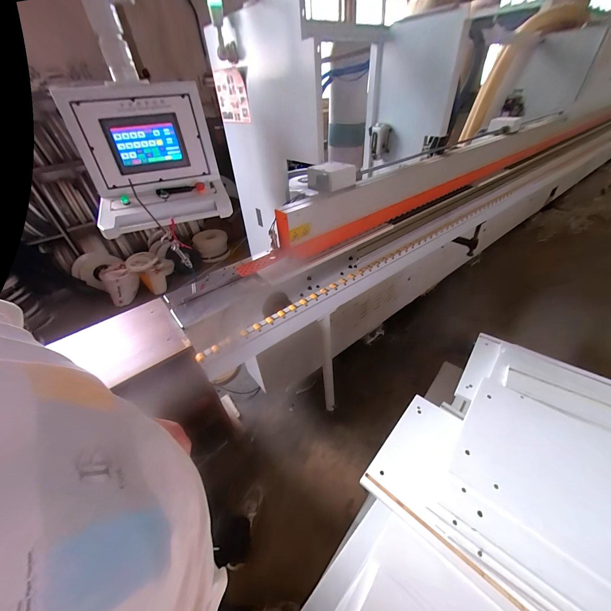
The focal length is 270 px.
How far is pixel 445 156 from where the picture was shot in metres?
1.482

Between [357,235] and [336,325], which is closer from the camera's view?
[357,235]

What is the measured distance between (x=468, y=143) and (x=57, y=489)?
6.821 ft

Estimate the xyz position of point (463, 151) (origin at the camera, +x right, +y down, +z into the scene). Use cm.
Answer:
(89.6, -87.2, 151.8)

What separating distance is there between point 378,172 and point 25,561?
1491 mm

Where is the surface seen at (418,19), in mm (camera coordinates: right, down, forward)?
(501, -1263, 1183)

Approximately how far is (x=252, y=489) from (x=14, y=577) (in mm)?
1339

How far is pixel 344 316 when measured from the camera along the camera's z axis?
61.25 inches

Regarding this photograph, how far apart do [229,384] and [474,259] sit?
2.353 meters

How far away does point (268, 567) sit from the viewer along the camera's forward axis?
1074 millimetres

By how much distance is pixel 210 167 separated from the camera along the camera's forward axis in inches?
45.67

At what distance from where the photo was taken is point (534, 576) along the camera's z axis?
507 millimetres

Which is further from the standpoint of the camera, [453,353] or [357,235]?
[453,353]

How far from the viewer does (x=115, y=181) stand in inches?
41.40

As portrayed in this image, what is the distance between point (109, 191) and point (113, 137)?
7.66 inches

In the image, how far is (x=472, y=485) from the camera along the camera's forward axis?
60.1 centimetres

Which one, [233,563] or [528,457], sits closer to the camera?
[528,457]

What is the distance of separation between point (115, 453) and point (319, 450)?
1.364m

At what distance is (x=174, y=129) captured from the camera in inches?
42.43

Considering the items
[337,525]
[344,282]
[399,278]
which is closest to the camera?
[344,282]

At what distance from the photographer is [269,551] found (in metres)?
1.120

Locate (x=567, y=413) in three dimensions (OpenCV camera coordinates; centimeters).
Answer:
(68.7, 28.4, 70.1)

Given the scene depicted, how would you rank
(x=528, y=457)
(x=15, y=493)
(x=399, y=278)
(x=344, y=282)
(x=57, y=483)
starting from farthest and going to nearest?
(x=399, y=278) → (x=344, y=282) → (x=528, y=457) → (x=57, y=483) → (x=15, y=493)
